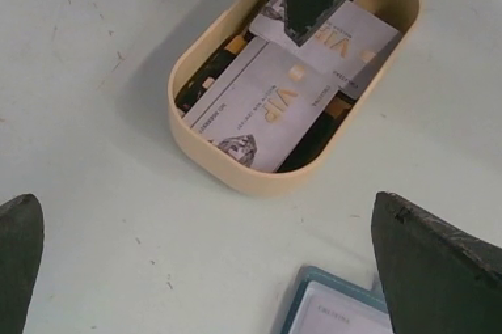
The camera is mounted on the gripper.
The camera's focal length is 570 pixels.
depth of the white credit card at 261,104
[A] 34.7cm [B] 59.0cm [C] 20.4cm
A
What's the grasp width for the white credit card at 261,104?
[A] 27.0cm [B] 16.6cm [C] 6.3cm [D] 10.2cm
C
